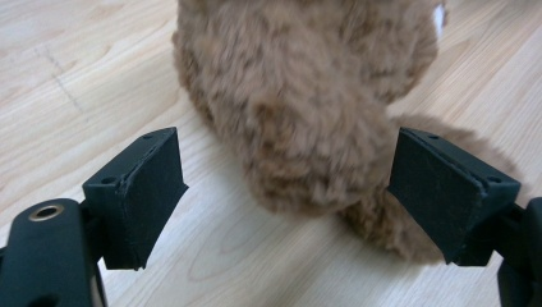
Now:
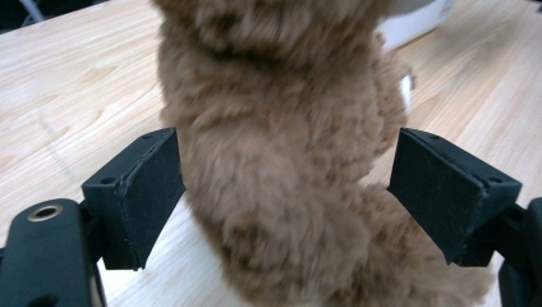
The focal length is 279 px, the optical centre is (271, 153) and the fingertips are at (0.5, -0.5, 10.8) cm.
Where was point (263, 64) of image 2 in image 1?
out of view
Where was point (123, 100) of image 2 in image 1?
[132, 36]
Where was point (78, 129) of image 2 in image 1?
[86, 63]
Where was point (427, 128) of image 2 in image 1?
[455, 73]
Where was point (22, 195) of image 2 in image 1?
[30, 123]
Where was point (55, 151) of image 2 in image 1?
[63, 83]
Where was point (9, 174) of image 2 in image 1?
[16, 104]
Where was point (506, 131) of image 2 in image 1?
[540, 78]
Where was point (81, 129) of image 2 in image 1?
[89, 64]
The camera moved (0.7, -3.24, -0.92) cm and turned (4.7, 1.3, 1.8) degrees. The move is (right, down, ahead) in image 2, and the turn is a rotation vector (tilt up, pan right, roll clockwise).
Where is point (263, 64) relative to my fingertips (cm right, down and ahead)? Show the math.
Match in image 1: out of view, so can't triangulate
Depth ≈ 11.6 cm
Right of the camera = (x − centre x) × depth ÷ focal length = (263 − 271) × 11.6 ÷ 279 = -0.3 cm
Down from the camera = (y − centre y) × depth ÷ focal length = (64 − 153) × 11.6 ÷ 279 = -3.7 cm
Offset = (right, down, depth) − fingertips = (-0.3, -3.7, 11.6) − (0.5, -0.5, 10.8) = (-0.8, -3.2, 0.8) cm
Would the fingertips close on that exact spot? no
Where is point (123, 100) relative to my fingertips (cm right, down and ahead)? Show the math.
Match in image 1: (132, 36)
Lens distortion: small
Corrected for the turn = (132, 36) rotated by (-4.7, -1.3, -1.8) degrees = (125, 65)
Disparity in y = 65 − 100 = -35 px
Pixels from centre = 65 − 153 = -88 px
Depth = (focal length × move down − pixels from centre × move ahead) ÷ disparity = (279 × (-3.24) − (-88) × (-0.92)) ÷ (-35) = (-903.96 − 80.96) ÷ (-35) = -984.92 ÷ (-35) = 28.1 cm
Right of the camera ≈ -15.1 cm
Down from the camera ≈ -5.4 cm
Offset = (right, down, depth) − fingertips = (-15.1, -5.4, 28.1) − (0.5, -0.5, 10.8) = (-15.6, -4.9, 17.3) cm
Would the fingertips close on that exact spot? no
